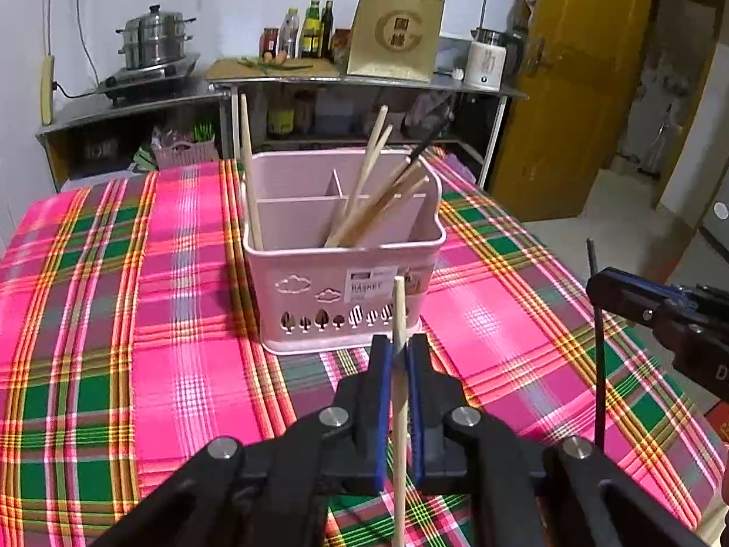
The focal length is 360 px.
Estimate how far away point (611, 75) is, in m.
1.472
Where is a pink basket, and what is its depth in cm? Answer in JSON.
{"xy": [319, 299], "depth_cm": 26.3}
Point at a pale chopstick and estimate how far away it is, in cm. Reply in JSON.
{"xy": [254, 214], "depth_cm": 24.3}
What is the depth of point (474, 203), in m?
0.530
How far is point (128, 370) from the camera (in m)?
0.233
